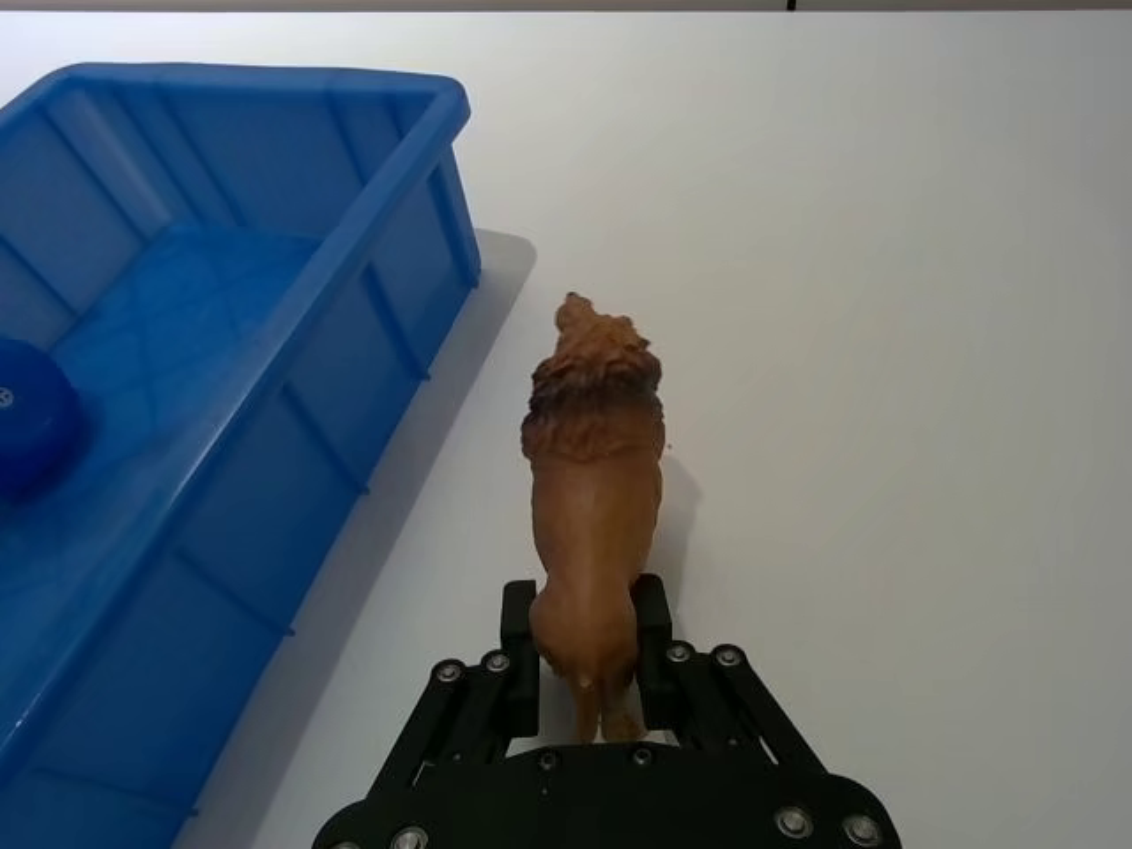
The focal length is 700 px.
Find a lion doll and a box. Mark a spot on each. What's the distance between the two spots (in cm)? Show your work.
Lion doll: pixel (591, 480), depth ≈ 16.1 cm
Box: pixel (266, 80), depth ≈ 23.9 cm
Gap in the image plane ≈ 17.1 cm
Depth gap = 23.9 − 16.1 = 7.8 cm
Total distance = √(gap in the image plane² + depth gap²) = √(17.1² + 7.8²) = 18.8 cm
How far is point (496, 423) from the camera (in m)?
0.23
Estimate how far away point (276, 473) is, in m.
0.18
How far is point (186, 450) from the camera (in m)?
0.15
